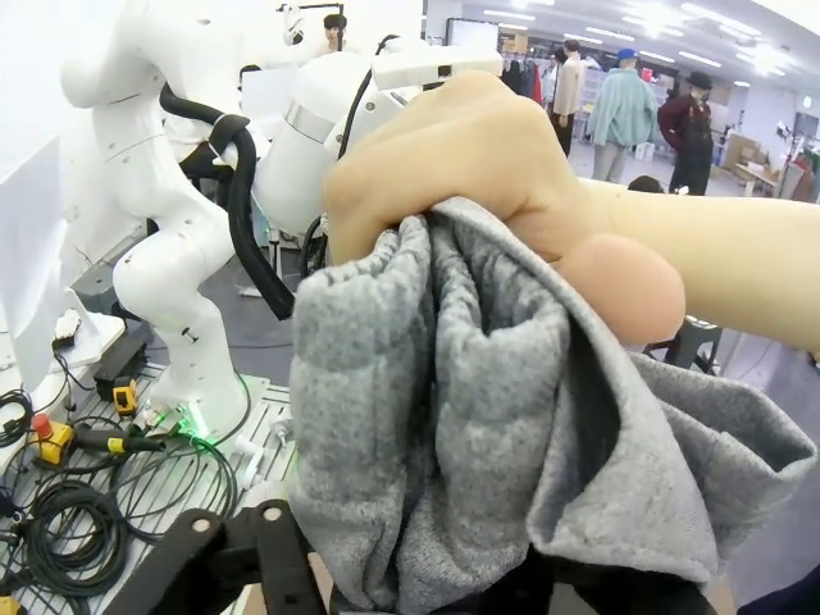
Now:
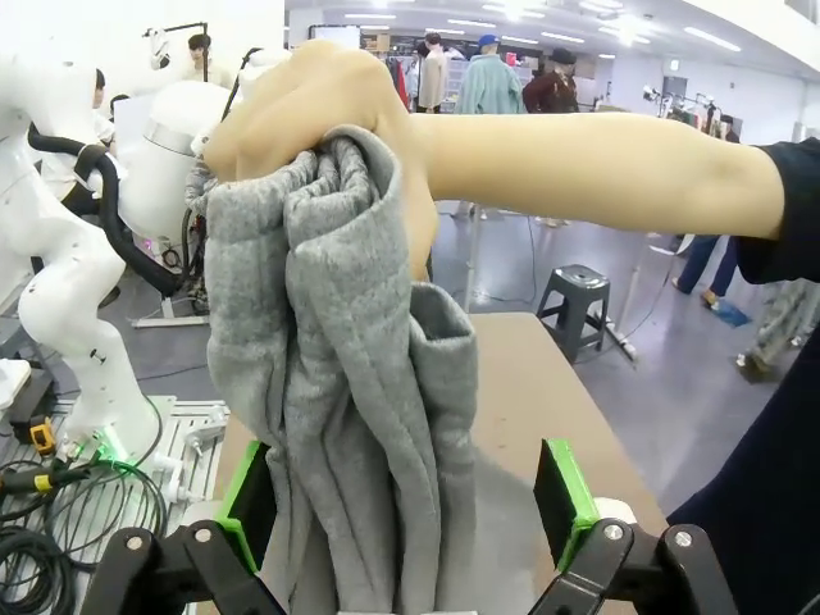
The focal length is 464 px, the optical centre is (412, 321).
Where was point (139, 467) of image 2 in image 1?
[217, 446]
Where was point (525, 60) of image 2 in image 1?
[661, 78]
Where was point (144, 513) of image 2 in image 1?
[214, 492]
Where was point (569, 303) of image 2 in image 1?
[681, 339]
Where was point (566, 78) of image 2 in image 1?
[702, 104]
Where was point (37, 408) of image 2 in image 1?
[124, 368]
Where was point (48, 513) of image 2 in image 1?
[115, 474]
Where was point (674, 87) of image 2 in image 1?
[806, 126]
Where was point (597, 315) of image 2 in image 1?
[706, 356]
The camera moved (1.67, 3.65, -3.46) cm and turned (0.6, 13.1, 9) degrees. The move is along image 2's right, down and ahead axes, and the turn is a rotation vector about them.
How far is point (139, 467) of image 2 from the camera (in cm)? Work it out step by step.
In image 1: (217, 446)
Lens distortion: too large to triangulate
Depth ≈ 71.1 cm
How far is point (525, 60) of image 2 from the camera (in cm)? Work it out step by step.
In image 1: (661, 78)
Lens distortion: too large to triangulate
Depth ≈ 596.2 cm
